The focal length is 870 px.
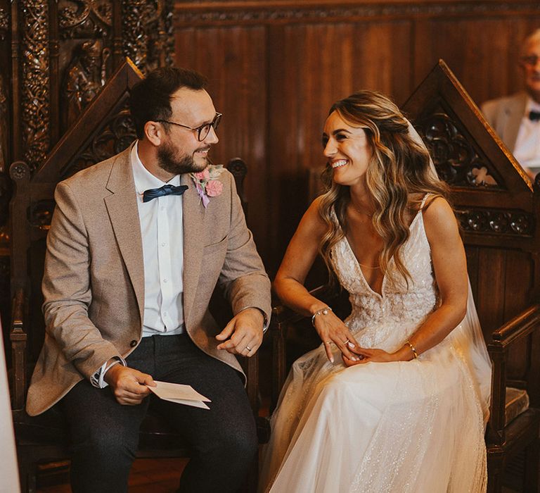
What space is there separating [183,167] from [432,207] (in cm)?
89

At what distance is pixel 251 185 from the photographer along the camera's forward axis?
5.36m

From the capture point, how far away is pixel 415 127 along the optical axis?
3.48 m

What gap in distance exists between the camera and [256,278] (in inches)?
125

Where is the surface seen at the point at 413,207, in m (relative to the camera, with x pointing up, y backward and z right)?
(0.14, -3.11, 0.52)

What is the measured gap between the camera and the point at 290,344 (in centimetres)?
461

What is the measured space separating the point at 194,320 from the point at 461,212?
1161 mm

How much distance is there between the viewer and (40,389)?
294 cm

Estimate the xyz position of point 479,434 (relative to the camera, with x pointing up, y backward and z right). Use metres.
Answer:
(-0.62, -2.88, 0.70)

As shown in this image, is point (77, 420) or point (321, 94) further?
point (321, 94)

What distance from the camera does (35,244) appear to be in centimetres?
342

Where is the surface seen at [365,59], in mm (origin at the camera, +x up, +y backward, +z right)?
(1132, -5258, 578)

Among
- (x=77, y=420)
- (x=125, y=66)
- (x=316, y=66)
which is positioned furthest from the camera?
(x=316, y=66)

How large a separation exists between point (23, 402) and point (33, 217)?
0.82 m

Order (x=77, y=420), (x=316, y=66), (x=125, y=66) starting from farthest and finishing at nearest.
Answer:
(x=316, y=66) → (x=125, y=66) → (x=77, y=420)

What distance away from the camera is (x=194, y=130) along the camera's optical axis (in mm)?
2982

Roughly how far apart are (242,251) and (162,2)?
1.24 metres

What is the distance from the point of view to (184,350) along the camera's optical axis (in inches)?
121

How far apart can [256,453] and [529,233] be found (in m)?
1.33

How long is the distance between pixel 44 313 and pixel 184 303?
1.55 ft

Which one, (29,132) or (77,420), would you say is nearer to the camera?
(77,420)

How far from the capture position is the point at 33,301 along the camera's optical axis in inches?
136
